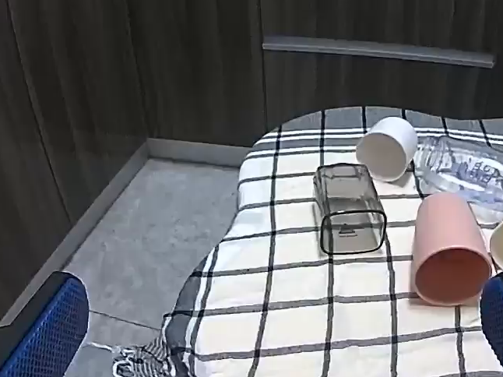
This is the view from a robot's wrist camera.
The breadth of the white cup at (x=387, y=150) is about 8 cm.
The z-distance from the camera to the white cup at (x=387, y=150) is 58 cm.
Going straight from the white cup at (x=387, y=150) to the pink cup at (x=451, y=266) covers 19 cm.
The estimated depth of the pink cup at (x=451, y=266) from the camera is 42 cm.
